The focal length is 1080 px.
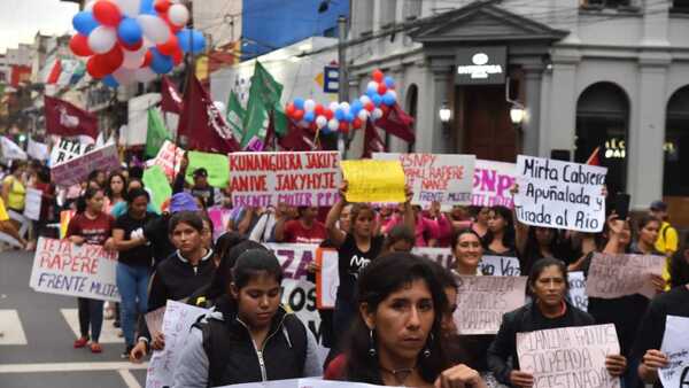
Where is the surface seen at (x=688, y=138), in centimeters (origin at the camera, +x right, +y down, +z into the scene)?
(868, -141, 2733)

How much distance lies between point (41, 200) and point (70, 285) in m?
12.0

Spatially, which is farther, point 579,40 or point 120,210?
point 579,40

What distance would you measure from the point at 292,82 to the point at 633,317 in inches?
1165

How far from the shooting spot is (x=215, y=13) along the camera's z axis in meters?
49.0

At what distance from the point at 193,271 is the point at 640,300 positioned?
3421mm

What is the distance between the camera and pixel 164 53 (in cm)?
1461

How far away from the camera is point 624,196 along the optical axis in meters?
8.70

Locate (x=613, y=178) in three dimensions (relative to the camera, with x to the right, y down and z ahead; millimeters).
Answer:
(6661, -383, 26797)

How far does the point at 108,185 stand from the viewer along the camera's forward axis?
1270 cm

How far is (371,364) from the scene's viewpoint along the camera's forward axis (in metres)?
3.09

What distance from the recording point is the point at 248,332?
418 cm

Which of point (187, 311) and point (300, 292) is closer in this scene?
point (187, 311)

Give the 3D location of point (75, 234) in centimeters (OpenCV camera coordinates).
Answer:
(-270, 41, 1087)

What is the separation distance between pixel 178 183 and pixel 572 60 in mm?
15695

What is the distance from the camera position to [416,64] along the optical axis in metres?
29.7

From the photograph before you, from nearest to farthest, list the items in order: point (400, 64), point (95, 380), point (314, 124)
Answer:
point (95, 380) → point (314, 124) → point (400, 64)

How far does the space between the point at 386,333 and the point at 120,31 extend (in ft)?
37.0

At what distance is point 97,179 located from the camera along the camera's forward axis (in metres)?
14.9

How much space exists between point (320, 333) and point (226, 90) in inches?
1291

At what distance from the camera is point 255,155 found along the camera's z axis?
1008 centimetres

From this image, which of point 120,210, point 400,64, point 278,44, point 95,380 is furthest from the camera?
point 278,44

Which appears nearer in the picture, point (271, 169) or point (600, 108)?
point (271, 169)
